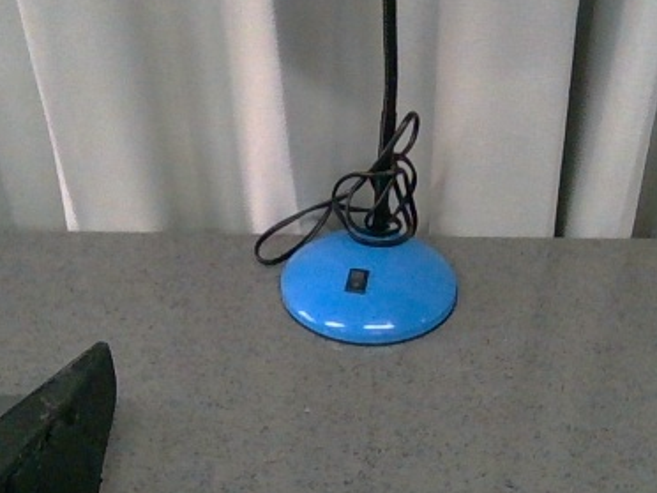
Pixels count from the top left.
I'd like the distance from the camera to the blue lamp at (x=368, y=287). Somewhere near 52.5 cm.
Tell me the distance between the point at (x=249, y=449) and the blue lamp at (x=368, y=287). Best guess: 15.1 cm.
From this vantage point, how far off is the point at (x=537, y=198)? Around 61.3 cm.
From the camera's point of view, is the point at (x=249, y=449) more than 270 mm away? yes
